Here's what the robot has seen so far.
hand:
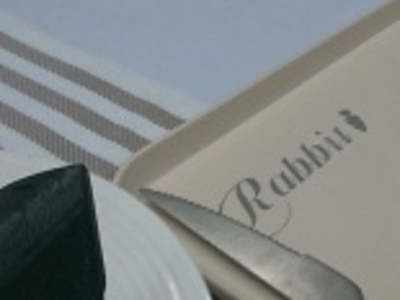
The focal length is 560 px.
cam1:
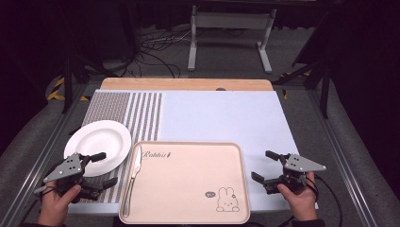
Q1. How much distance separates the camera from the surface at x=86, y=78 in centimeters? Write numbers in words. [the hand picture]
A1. thirty-three centimetres

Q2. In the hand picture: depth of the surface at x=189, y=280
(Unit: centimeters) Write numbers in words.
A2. sixteen centimetres

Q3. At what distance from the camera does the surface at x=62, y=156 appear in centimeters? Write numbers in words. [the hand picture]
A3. twenty-seven centimetres

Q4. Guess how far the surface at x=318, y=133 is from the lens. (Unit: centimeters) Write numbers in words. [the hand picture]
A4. twenty-seven centimetres

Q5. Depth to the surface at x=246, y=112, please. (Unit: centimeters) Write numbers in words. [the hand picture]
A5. twenty-eight centimetres

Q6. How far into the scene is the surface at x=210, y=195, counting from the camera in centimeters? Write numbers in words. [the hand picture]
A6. twenty-four centimetres

